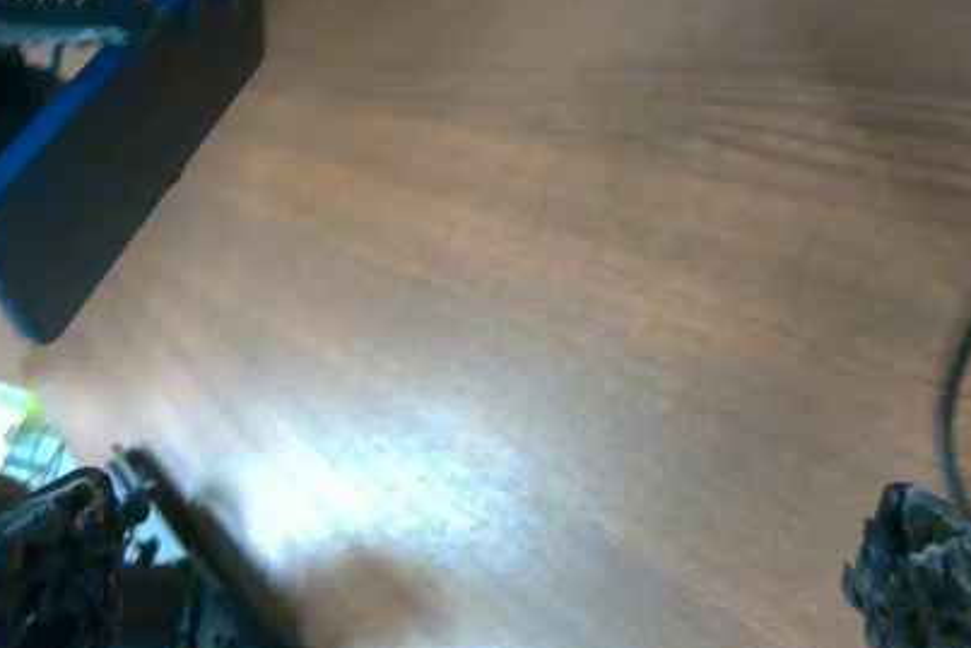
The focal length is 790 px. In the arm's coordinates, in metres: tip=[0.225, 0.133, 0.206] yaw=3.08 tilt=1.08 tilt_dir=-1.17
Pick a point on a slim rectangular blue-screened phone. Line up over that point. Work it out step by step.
Slim rectangular blue-screened phone: pixel (56, 205)
Spot straight below the gripper: (954, 594)
Error right in the image ≈ -0.169 m
Error up in the image ≈ 0.101 m
Image right, in the arm's axes = (cos(yaw), sin(yaw)) = (cos(3.08), sin(3.08)) = (-0.998, 0.062)
Image up, in the arm's axes = (-sin(yaw), cos(yaw)) = (-0.062, -0.998)
Move = error right · image right + error up · image up = -0.169 · (-0.998, 0.062) + 0.101 · (-0.062, -0.998) = (0.162, -0.111) m
Goal = tip + move = (0.225, 0.133) + (0.162, -0.111) = (0.387, 0.022) m
Distance to move = √(0.162² + (-0.111)²) = 0.196 m
Lined up before the move (within 0.02 m)? 0.196 ≥ 0.02, so no
